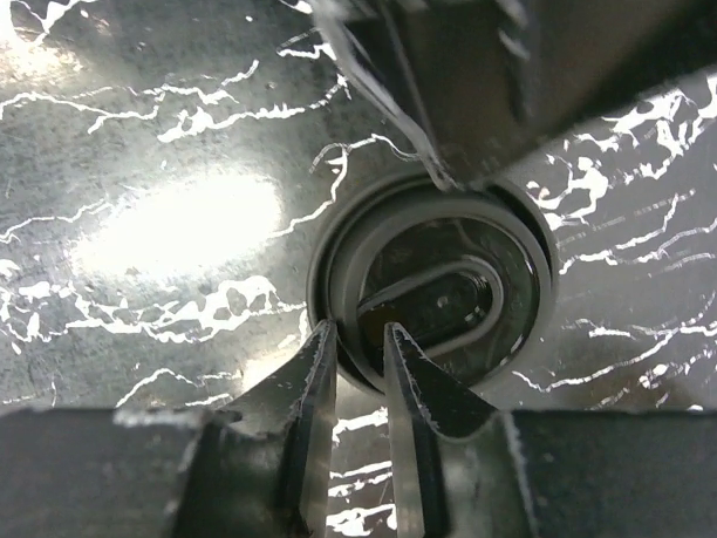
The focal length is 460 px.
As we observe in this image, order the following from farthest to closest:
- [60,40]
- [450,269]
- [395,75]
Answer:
[60,40] → [450,269] → [395,75]

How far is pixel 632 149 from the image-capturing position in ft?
0.804

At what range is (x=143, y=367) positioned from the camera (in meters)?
0.253

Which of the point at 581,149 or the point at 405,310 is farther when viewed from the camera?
the point at 581,149

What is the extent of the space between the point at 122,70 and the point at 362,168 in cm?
11.9

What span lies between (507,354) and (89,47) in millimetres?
220

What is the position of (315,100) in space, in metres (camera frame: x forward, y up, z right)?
(0.221, 0.081, -0.021)

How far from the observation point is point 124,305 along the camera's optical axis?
0.242 metres

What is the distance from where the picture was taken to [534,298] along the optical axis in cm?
15.2

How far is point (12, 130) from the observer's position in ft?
0.696

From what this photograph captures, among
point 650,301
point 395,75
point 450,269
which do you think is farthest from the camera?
point 650,301

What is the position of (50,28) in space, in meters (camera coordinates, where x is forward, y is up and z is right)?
(0.202, 0.105, -0.135)

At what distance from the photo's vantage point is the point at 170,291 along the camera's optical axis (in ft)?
0.793

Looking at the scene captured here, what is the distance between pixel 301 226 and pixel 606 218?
170 millimetres

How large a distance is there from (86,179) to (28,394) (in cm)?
12.5

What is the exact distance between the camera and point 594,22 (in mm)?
67

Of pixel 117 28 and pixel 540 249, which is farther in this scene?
pixel 117 28

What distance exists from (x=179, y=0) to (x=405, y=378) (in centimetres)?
19.9

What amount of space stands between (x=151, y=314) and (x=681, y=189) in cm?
30.1

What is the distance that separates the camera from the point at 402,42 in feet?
0.245

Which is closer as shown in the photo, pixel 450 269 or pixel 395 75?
pixel 395 75

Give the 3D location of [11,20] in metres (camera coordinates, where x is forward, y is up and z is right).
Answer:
(0.199, 0.107, -0.150)

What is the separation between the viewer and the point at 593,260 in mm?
262
